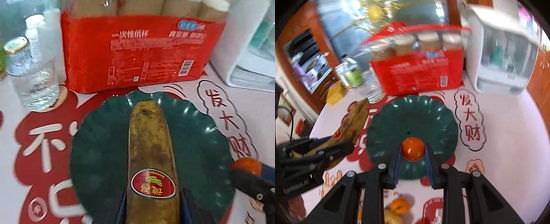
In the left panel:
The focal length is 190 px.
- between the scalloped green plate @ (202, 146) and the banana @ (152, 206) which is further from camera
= scalloped green plate
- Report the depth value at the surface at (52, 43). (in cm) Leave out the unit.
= 29.0
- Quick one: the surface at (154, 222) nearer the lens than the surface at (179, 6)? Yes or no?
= Yes.
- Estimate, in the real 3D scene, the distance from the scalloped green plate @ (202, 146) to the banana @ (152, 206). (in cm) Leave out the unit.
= 21.9
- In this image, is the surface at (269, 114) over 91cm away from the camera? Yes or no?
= No.
